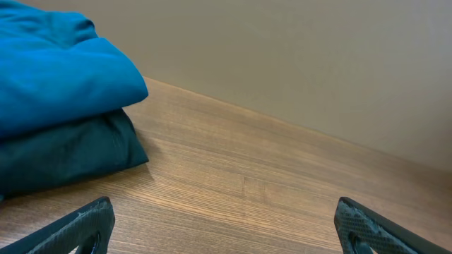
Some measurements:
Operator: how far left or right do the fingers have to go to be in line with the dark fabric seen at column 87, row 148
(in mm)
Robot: left by 154 mm
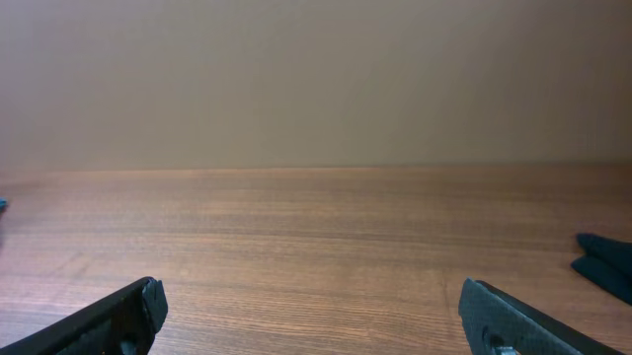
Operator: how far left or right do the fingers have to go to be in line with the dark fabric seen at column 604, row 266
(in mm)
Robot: right by 309 mm
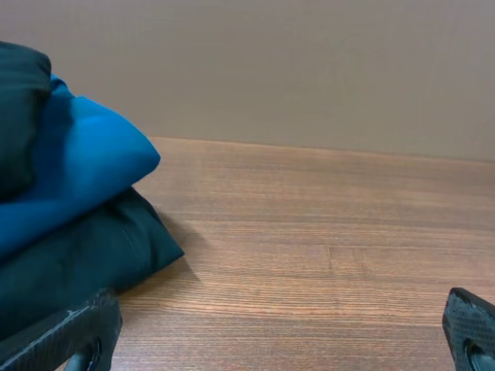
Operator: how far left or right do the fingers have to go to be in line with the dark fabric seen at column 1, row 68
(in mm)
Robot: left by 220 mm
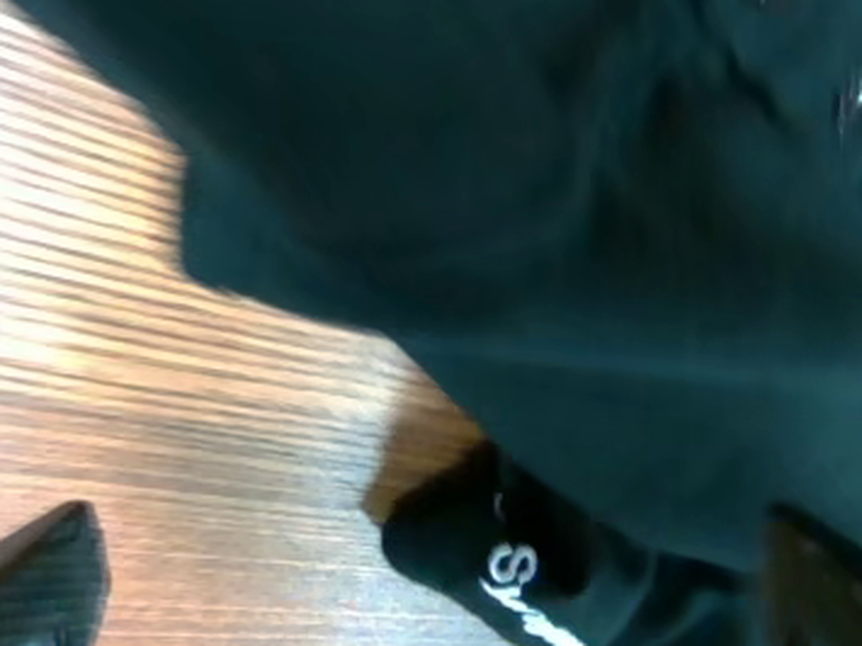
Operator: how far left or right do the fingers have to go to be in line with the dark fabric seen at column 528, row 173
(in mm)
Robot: right by 17 mm
